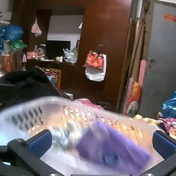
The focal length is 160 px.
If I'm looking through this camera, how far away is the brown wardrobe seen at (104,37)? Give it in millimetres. 2370 millimetres.
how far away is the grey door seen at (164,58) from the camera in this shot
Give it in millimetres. Roughly 2331 millimetres.
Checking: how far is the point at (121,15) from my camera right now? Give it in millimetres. It's about 2211 millimetres away.
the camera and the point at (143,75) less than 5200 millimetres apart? yes
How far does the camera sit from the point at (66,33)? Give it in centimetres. Somewhere near 316.2 centimetres.
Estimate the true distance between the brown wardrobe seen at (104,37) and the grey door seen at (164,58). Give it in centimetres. Estimated: 101.8 centimetres.
